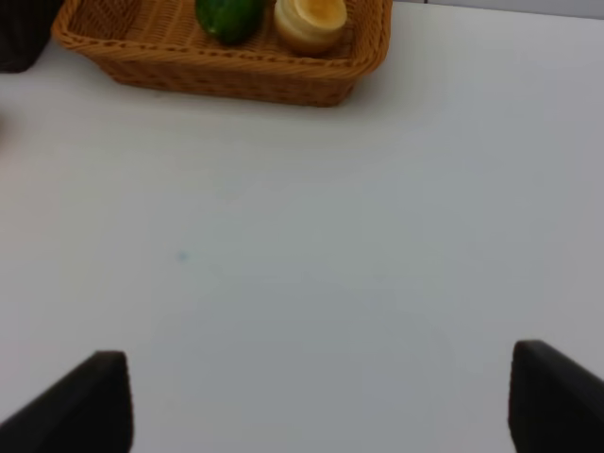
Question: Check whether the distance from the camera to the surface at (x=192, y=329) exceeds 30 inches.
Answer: No.

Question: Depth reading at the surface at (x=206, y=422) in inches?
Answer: Close to 14.3 inches.

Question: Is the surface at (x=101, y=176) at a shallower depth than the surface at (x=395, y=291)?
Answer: No.

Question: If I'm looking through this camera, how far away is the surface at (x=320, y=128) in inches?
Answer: Its depth is about 20.5 inches.

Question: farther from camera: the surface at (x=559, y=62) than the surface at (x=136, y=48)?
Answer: Yes.

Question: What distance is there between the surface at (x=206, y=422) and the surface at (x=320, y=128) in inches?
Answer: About 10.9 inches apart.

